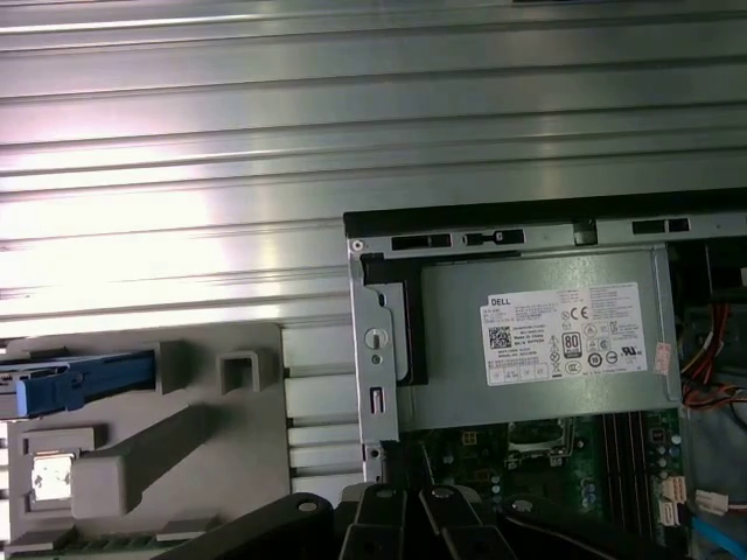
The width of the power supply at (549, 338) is 0.077 m.
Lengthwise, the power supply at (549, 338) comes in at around 0.121 m.
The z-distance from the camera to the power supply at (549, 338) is 0.218 m.
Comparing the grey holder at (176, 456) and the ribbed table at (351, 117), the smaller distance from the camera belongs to the grey holder.
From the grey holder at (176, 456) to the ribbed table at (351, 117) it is 0.289 m.
